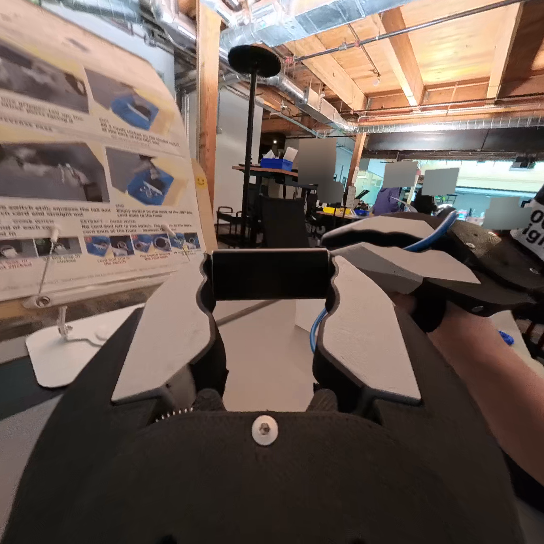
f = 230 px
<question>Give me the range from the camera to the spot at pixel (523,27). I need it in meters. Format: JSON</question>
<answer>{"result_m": 3.042}</answer>
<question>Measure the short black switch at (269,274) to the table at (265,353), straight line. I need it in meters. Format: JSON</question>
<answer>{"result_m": 0.355}</answer>
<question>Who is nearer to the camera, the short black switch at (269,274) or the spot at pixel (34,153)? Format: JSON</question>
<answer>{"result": "short black switch at (269,274)"}</answer>
